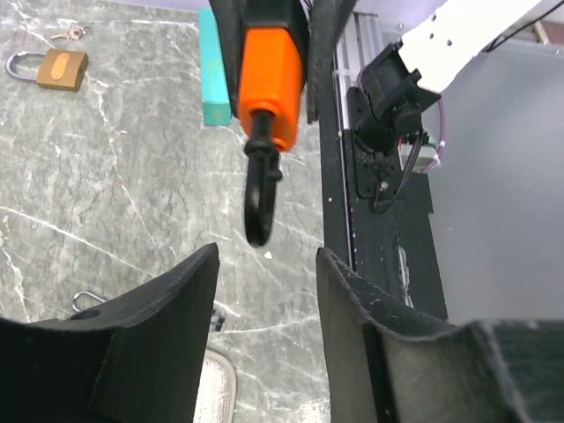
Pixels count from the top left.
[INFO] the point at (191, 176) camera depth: 46 cm
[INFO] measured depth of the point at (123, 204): 43 cm
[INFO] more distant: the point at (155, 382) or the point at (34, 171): the point at (34, 171)
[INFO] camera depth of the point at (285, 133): 12 cm
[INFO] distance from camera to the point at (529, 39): 70 cm
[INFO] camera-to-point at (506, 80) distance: 63 cm
